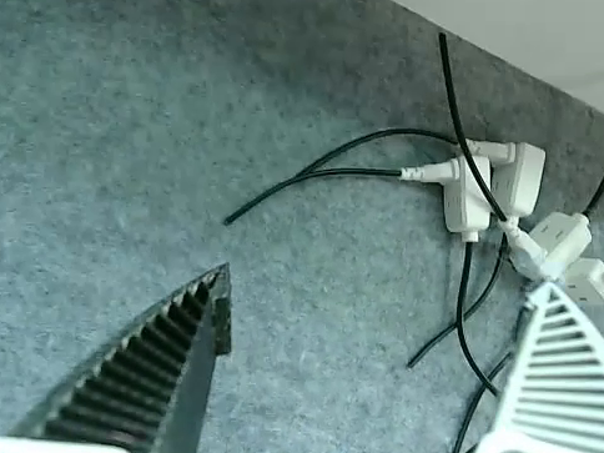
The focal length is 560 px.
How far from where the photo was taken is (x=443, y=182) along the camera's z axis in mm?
399

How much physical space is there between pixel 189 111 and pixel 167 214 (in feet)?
0.211

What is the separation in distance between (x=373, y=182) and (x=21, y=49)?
8.98 inches

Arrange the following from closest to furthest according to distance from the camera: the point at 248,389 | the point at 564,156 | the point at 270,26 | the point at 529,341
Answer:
the point at 529,341 < the point at 248,389 < the point at 270,26 < the point at 564,156

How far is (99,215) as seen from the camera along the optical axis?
0.303m

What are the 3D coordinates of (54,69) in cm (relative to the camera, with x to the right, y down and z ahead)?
(-13.8, -8.8, 30.4)

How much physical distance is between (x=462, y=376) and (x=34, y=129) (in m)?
0.305

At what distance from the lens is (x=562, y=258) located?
1.277ft

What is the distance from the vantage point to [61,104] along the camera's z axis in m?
0.303

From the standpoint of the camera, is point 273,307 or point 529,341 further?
point 273,307

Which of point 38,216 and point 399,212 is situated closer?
point 38,216

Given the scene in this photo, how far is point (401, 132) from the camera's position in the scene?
0.392 meters

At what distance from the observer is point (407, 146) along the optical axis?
396mm

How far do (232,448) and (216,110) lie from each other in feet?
0.641

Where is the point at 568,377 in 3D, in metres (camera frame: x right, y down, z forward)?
(0.043, 0.025, 0.097)

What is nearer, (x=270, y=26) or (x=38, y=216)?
(x=38, y=216)

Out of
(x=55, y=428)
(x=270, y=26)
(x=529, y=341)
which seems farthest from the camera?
(x=270, y=26)

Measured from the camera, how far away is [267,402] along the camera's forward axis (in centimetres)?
32.6

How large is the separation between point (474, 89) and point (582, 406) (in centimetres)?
37.3

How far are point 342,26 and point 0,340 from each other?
28.7 cm

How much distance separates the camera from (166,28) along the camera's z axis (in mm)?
336

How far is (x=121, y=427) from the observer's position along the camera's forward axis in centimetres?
8.5

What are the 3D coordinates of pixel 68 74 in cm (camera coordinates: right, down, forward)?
(-13.2, -8.6, 30.7)
